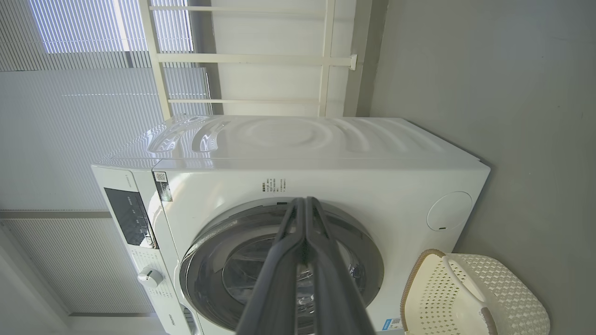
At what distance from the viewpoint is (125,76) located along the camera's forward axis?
1050mm

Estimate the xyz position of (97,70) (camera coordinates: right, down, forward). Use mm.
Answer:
(-914, -435, 1032)

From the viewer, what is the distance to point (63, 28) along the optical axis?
0.970m

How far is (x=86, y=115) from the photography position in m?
1.100

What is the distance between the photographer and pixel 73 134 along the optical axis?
1130mm

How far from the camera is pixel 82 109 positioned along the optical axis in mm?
1088

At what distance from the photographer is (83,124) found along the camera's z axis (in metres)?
1.114

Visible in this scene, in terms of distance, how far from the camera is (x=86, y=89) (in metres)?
1.054

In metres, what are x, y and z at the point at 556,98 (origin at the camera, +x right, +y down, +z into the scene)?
(0.369, -0.094, 0.310)

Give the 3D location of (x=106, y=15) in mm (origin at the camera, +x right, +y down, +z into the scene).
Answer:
(-818, -649, 961)

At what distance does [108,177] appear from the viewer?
0.390m

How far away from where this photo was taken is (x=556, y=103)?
310 mm
